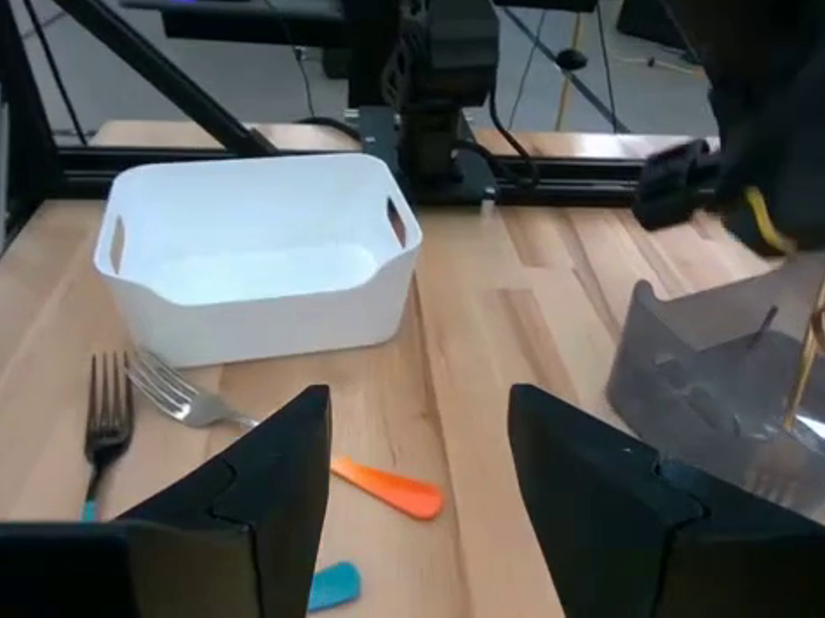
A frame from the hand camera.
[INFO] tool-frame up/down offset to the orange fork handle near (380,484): 6 inches down.
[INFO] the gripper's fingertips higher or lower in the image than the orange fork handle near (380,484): Higher.
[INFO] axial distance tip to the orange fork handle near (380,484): 6 inches.
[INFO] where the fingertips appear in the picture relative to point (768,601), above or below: Above.
